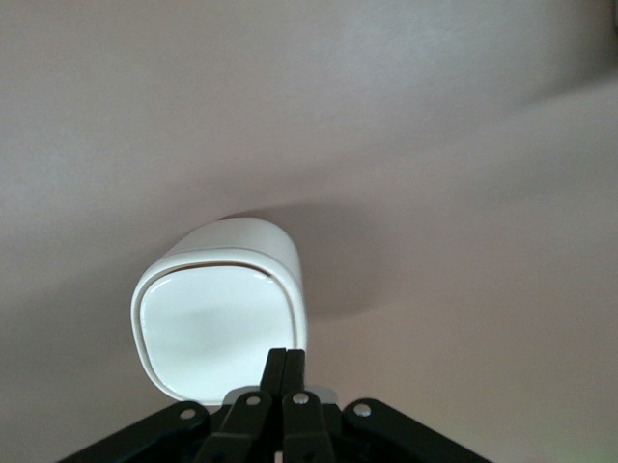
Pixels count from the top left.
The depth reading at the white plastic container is 27.2 cm.
